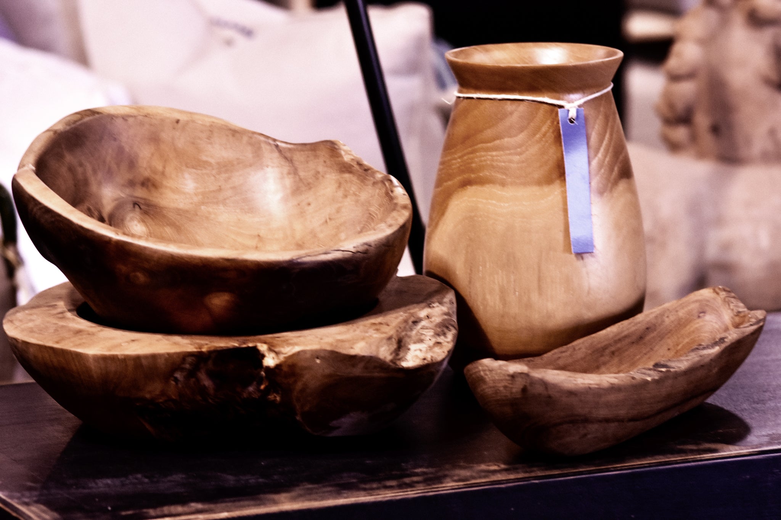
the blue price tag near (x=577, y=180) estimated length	11.1 cm
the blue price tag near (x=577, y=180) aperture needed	1.7 cm
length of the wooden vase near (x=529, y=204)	24.4 cm
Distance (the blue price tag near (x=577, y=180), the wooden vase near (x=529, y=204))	4.1 cm
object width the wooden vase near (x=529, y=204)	16.2 cm
